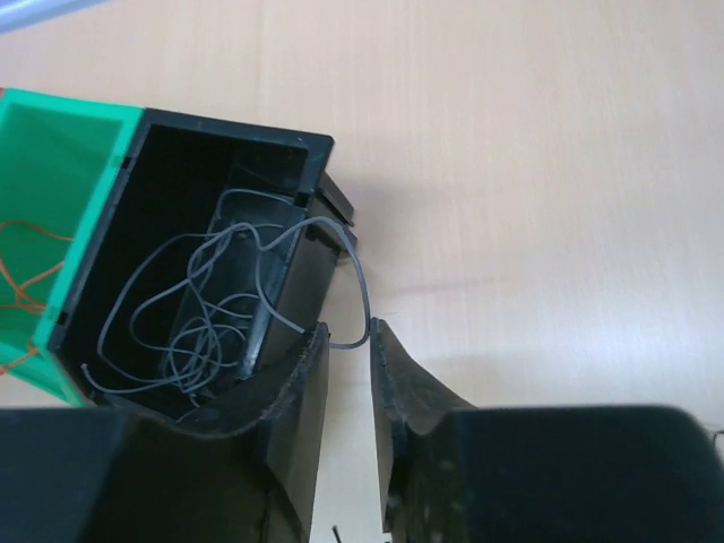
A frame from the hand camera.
1. i need the depth for pixel (252, 506)
Give it in centimeters. A rough figure will do. Format: JSON
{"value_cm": 7}
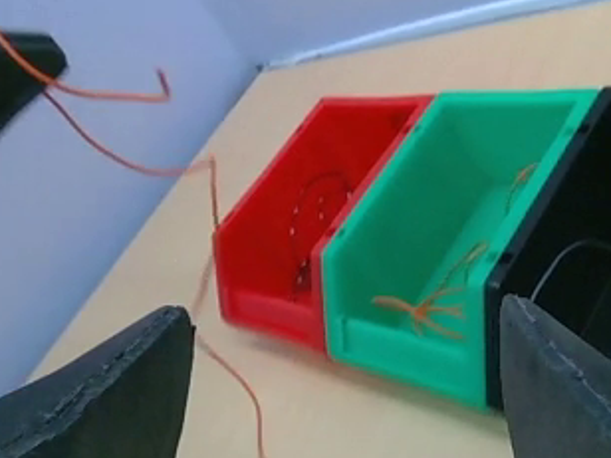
2. i need the depth for pixel (205, 294)
Give it in centimeters. A rough figure will do. Format: JSON
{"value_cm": 66}
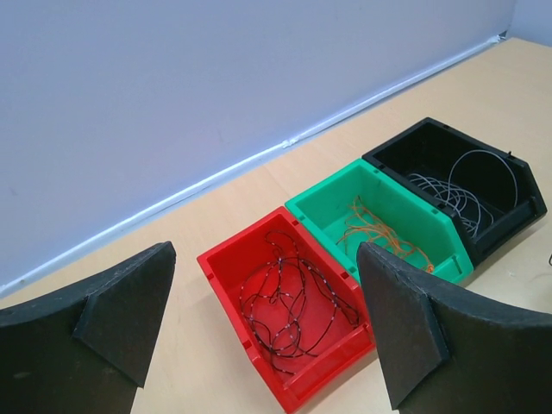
3. i need the depth for pixel (53, 184)
Give it in centimeters. A rough figure will do. Format: JSON
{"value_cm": 48}
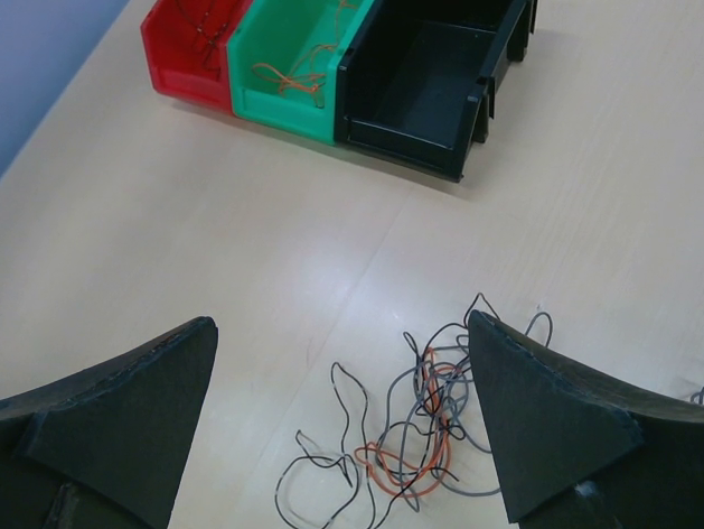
4. i need the depth for pixel (459, 339)
Give it in centimeters. A rough figure will do. Format: JSON
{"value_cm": 34}
